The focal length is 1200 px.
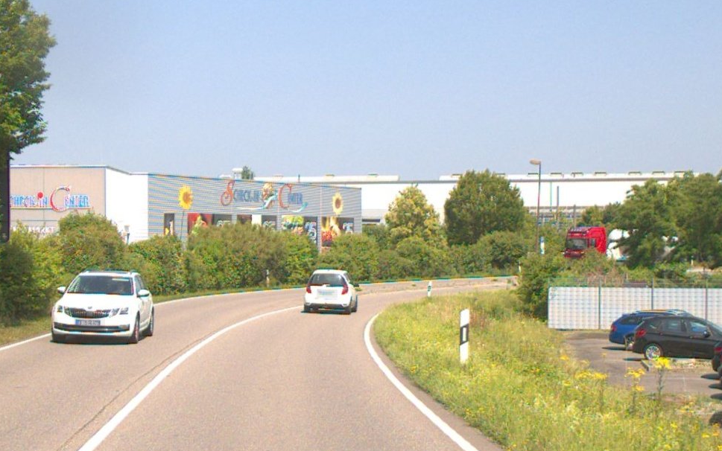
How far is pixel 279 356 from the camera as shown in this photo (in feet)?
73.0

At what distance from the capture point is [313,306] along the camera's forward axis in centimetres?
4422

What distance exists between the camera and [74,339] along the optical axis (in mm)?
25615

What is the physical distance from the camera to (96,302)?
24.9 metres

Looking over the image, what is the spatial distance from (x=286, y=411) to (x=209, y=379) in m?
4.13

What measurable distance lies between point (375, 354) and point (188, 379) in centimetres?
686

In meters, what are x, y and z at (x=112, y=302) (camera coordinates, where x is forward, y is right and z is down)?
(24.99, -5.22, 1.54)

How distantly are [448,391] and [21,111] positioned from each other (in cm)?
1496

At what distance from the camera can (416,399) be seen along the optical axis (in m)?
15.3

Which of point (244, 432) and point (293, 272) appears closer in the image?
point (244, 432)

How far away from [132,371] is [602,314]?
45375mm

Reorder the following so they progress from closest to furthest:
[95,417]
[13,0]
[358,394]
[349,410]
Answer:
[95,417] < [349,410] < [358,394] < [13,0]

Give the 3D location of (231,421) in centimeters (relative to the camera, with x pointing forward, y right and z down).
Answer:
(1257, -137, 197)

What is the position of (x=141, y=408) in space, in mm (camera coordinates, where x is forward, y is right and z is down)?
(13515, -2497, 1991)

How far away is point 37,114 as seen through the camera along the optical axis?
2660 cm

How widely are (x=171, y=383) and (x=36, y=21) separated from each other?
38.7 feet

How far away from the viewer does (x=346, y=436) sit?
11600 millimetres

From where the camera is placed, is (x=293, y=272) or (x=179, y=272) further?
(x=293, y=272)

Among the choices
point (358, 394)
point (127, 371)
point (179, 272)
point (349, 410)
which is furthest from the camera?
point (179, 272)

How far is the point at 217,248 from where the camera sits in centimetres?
6238

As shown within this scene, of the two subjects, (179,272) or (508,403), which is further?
(179,272)

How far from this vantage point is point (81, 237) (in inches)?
1647

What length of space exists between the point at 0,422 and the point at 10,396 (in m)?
2.48
